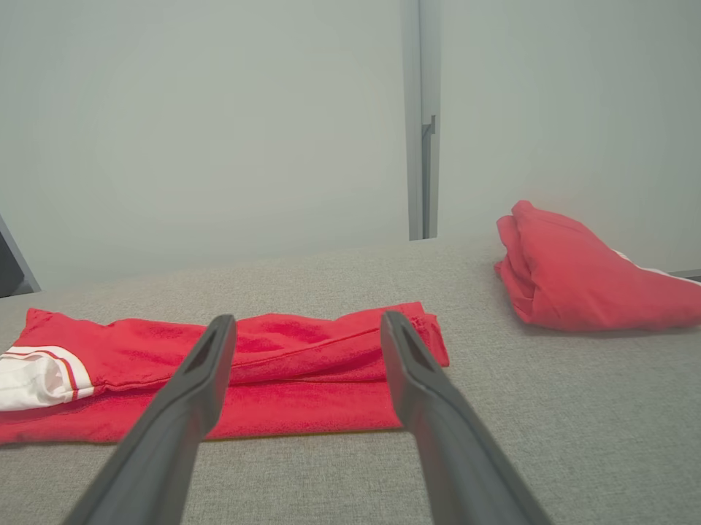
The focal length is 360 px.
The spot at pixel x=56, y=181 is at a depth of seventy-three centimetres.
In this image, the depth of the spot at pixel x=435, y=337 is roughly twenty-seven centimetres.
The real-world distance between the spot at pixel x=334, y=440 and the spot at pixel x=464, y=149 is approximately seventy centimetres.
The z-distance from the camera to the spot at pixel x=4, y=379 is twenty-five centimetres.
